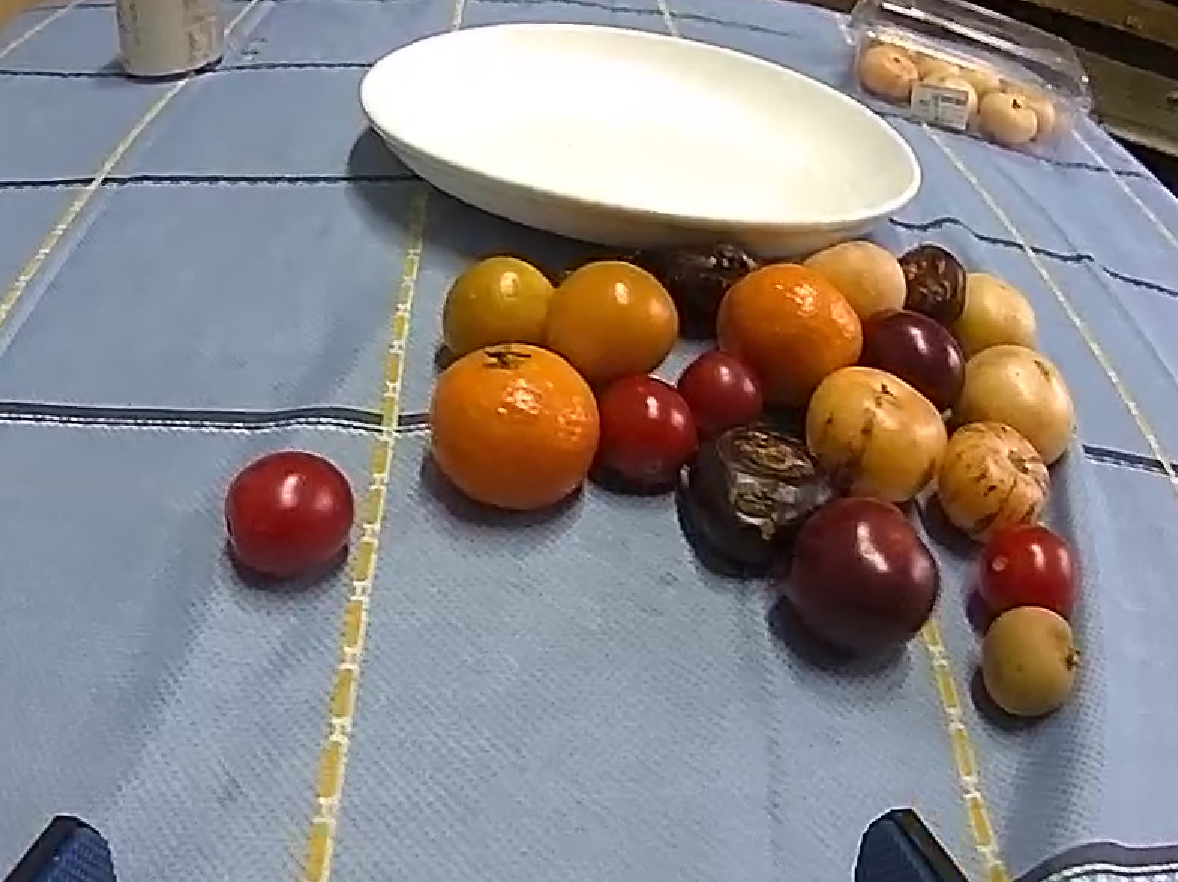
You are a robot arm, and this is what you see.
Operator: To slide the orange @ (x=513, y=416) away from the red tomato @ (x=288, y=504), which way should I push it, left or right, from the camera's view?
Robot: Right
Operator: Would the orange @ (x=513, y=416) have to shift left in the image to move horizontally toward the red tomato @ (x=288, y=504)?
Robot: Yes
